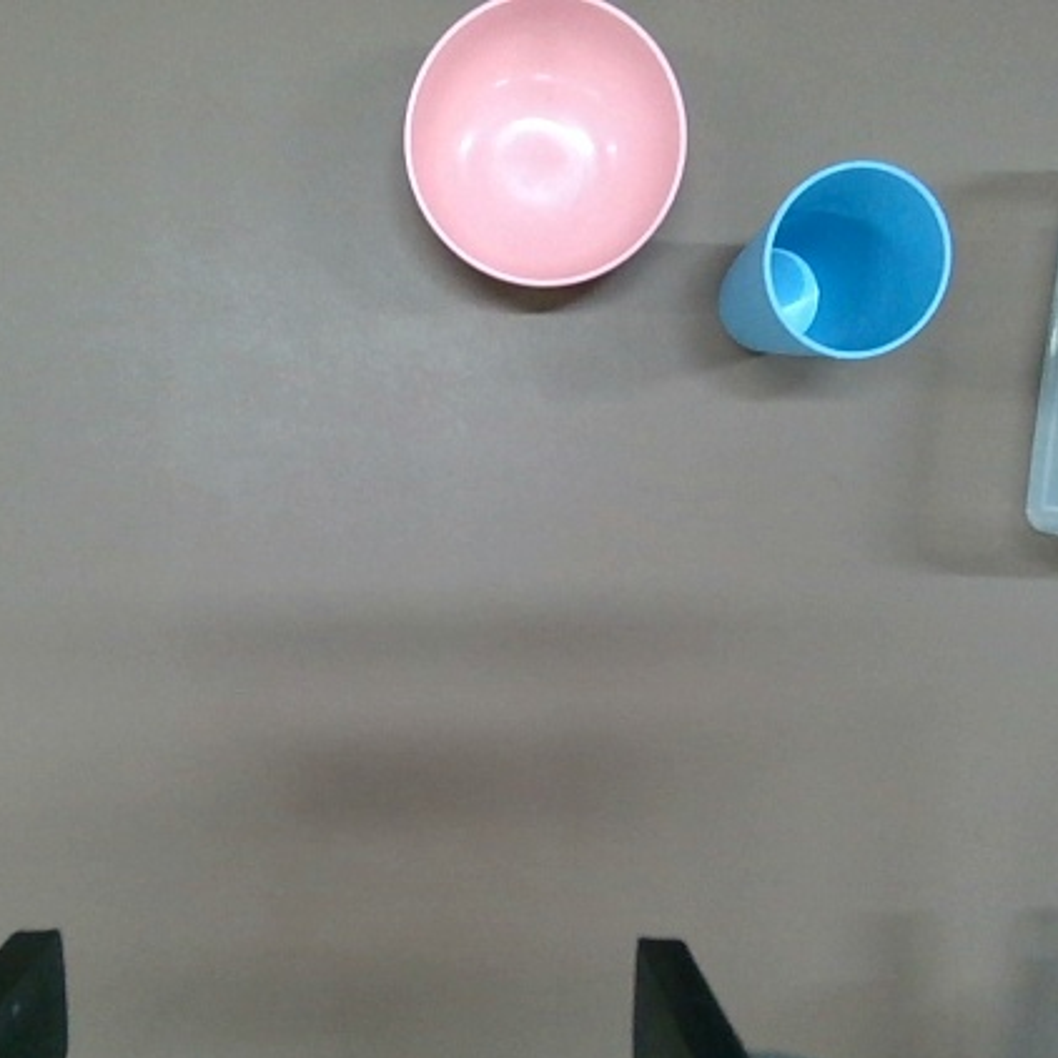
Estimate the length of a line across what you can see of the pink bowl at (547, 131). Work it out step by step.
Actual size ≈ 13.8 cm
Opposite edges: (404, 142), (685, 142)
Size in the image = 685 - 404 = 281 px
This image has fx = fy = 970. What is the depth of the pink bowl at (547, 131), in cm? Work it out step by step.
Depth = focal length * actual size / size in the image = 970 * 13.8 / 281 = 47.6 cm
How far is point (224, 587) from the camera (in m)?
0.544
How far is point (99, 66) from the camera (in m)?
0.503
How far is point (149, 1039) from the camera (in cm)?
58.3
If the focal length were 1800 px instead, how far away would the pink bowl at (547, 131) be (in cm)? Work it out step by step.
Depth = focal length * actual size / size in the image = 1800 * 13.8 / 281 = 88.4 cm
